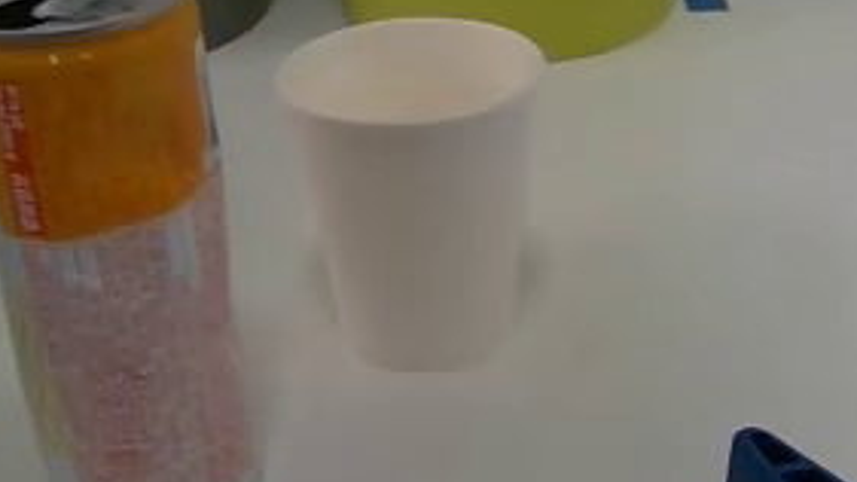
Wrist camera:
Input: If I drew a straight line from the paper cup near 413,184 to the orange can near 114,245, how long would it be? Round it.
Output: Just about 9 centimetres.
